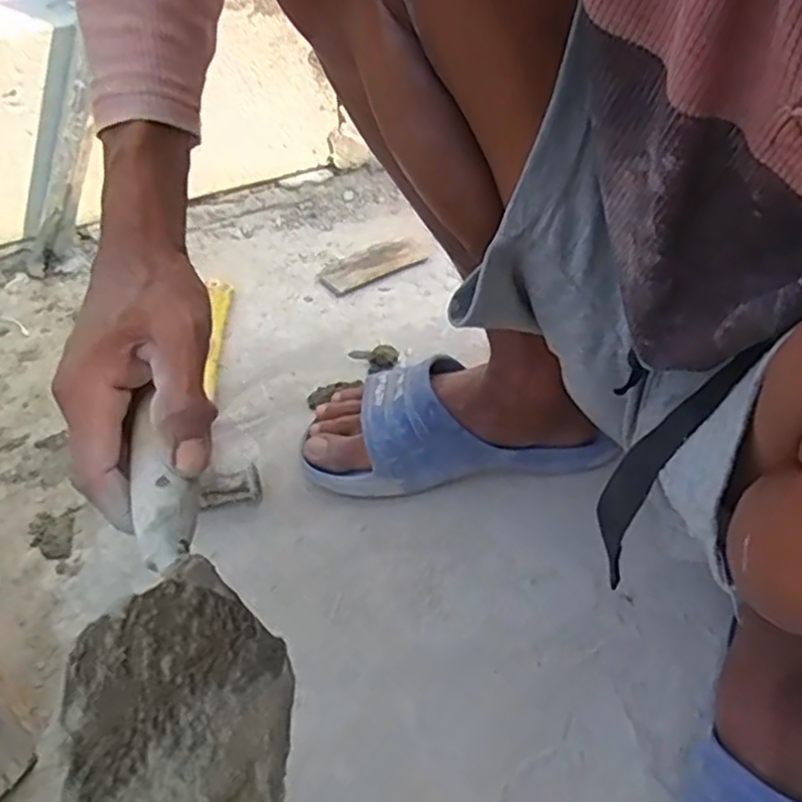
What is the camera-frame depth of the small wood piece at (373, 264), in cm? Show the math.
Opposite edges: (323, 286), (420, 244)
Physical size across the line of sight ~ 11.8 cm
Apparent size = sqrt((420 - 323)**2 + (286 - 244)**2) = 106 px
Focal length ~ 690 px
Distance from the camera = focal length * physical size / apparent size = 690 * 11.8 / 106 = 76.8 cm
